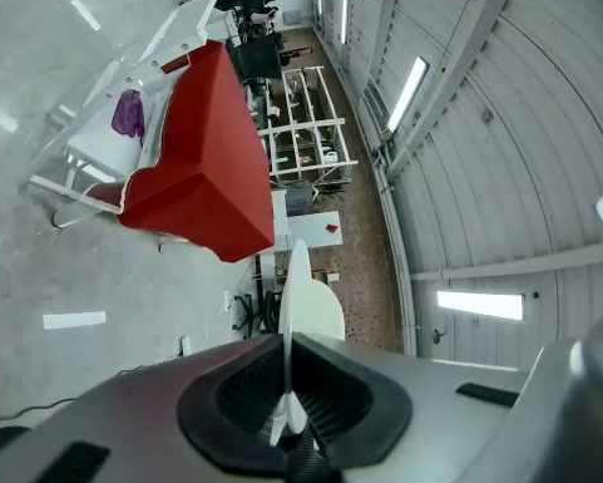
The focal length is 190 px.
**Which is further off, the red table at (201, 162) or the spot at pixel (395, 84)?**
the spot at pixel (395, 84)

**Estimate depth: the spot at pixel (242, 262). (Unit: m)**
2.562m

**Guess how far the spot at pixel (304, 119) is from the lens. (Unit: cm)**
359.8cm

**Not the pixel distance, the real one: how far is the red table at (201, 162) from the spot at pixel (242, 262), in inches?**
93.5in

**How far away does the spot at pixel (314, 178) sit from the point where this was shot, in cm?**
350.2cm

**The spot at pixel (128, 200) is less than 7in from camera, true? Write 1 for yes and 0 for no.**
0

